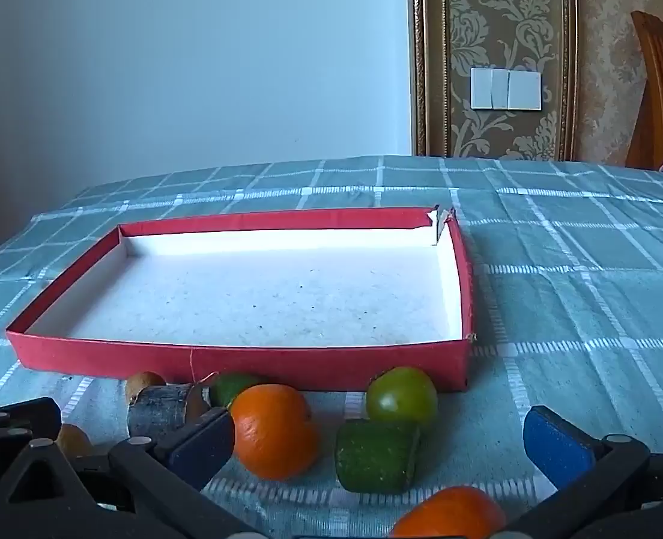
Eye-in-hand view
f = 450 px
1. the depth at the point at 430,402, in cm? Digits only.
19.9
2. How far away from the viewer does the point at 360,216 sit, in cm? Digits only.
39.2
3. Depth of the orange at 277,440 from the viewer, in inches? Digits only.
6.9
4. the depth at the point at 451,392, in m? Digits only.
0.233
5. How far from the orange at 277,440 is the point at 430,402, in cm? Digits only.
7.3
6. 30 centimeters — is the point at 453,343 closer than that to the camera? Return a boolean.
True
